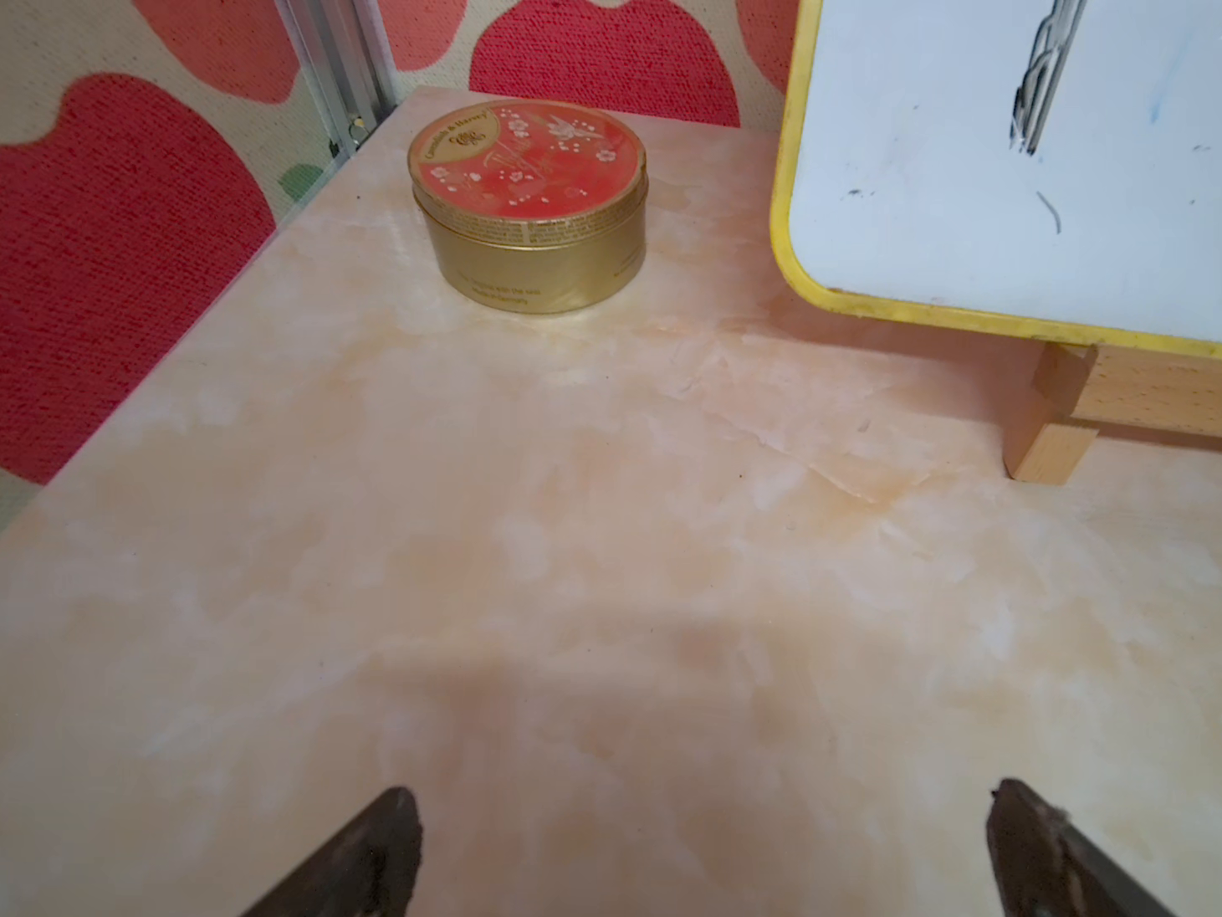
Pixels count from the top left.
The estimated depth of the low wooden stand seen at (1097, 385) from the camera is 16.0cm.
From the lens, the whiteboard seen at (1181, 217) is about 15.9cm away.
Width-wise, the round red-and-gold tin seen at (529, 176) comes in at 8.8cm.
